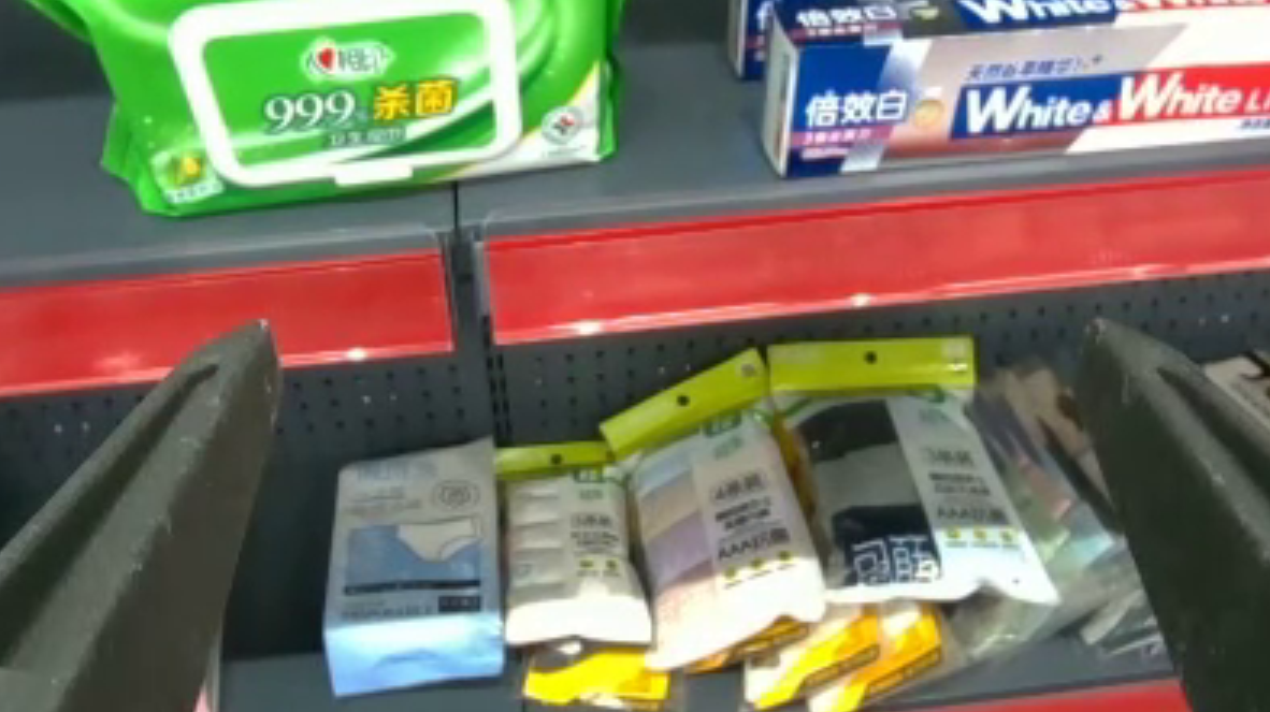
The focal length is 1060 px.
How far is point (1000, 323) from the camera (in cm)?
93.8
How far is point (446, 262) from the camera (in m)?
0.41
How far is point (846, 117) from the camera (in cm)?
42.6
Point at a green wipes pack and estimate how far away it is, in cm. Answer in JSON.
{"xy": [346, 27], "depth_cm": 36.8}
